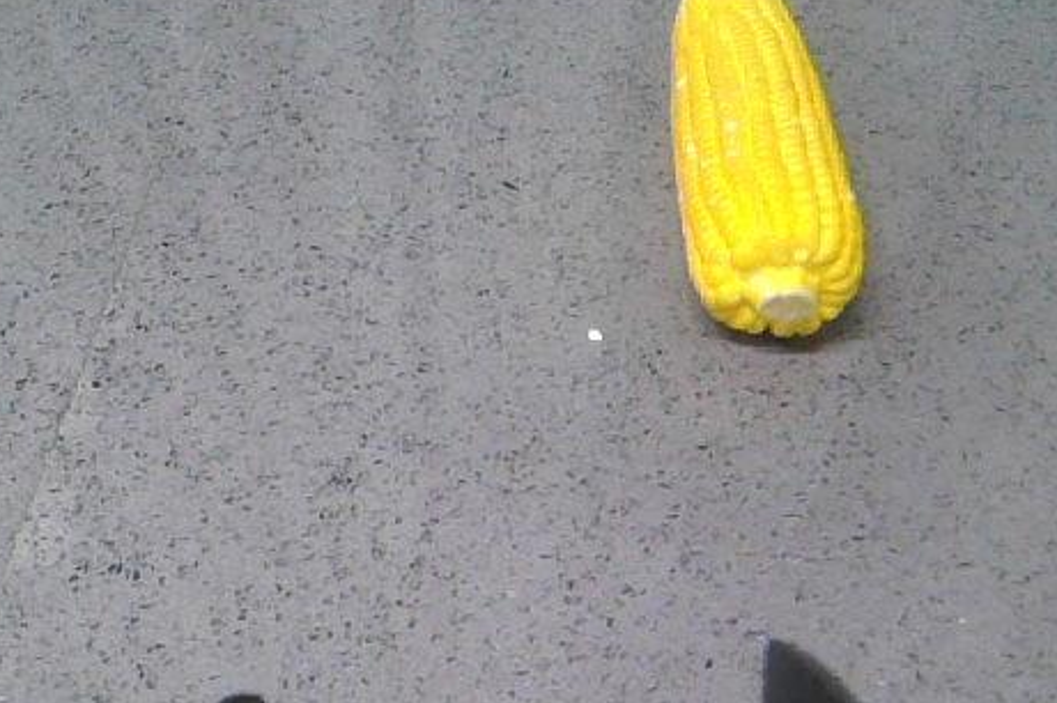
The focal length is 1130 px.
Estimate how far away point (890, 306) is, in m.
0.363
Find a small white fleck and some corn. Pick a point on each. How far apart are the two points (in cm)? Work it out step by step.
Small white fleck: pixel (596, 336), depth ~ 35.4 cm
Corn: pixel (766, 143), depth ~ 33.9 cm
Offset across the image ~ 7.5 cm
Depth offset = 35.4 - 33.9 = 1.5 cm
Distance = sqrt(offset across the image**2 + depth offset**2) = sqrt(7.5**2 + 1.5**2) = 7.6 cm
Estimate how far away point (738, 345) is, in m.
0.352
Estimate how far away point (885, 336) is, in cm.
35.6
